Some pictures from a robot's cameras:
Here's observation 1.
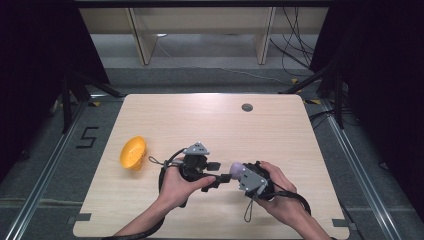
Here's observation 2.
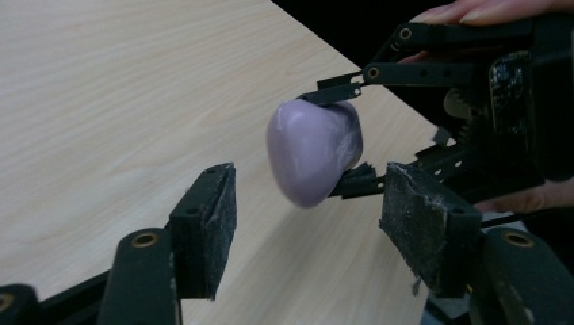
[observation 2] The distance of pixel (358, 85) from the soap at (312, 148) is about 0.043m.
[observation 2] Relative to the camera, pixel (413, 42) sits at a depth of 0.139m.
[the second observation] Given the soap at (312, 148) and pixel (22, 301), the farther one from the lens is the soap at (312, 148).
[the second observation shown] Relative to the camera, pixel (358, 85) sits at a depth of 0.149m.
